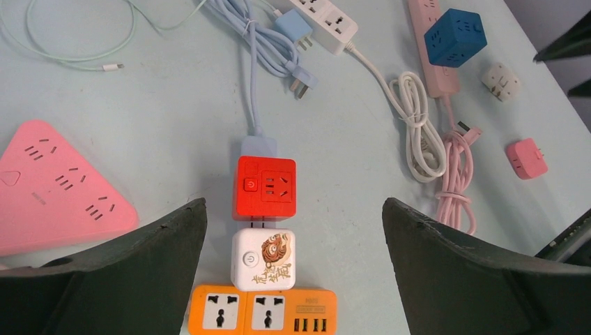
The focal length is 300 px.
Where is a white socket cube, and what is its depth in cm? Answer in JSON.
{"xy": [263, 259], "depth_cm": 27.9}
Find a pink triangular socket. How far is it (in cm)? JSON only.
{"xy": [56, 188], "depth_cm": 29.1}
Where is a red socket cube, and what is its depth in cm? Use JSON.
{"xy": [263, 188], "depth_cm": 29.5}
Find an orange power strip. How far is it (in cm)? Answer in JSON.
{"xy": [262, 312], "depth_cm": 31.7}
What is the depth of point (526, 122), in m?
0.551
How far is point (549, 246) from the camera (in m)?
0.490
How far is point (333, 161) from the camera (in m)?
0.421
